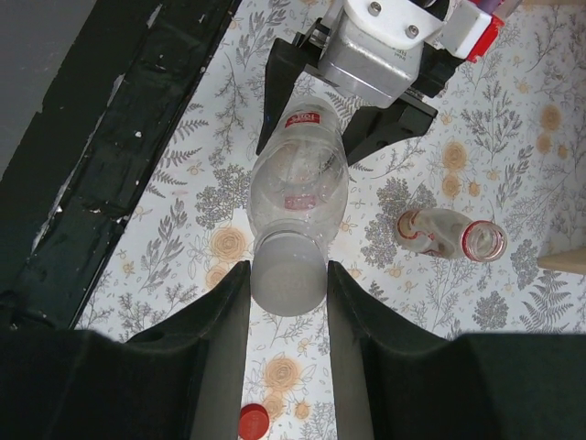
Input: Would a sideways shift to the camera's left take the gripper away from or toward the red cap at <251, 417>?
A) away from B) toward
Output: B
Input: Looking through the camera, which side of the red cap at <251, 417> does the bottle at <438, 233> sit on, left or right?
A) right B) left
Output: A
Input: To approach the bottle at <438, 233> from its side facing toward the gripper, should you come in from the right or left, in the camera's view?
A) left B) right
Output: A
